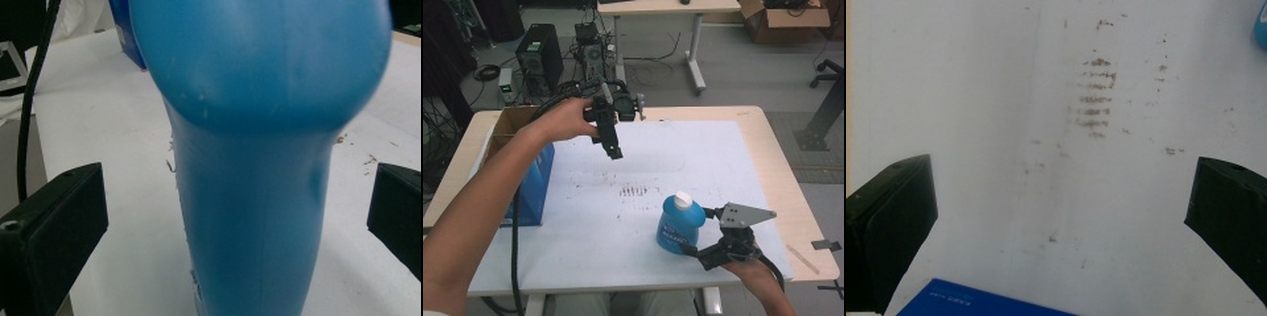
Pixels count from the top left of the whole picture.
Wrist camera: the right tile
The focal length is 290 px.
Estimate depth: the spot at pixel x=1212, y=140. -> 26.6 centimetres
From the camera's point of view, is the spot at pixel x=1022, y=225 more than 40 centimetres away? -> no
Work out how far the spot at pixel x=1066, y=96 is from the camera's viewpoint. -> 27.4 centimetres
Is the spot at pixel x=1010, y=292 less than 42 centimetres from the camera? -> yes
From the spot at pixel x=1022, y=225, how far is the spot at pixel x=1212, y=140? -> 19.8 centimetres
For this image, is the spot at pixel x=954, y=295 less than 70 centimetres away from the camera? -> yes
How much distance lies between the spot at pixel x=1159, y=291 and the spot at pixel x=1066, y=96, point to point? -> 21.6 centimetres
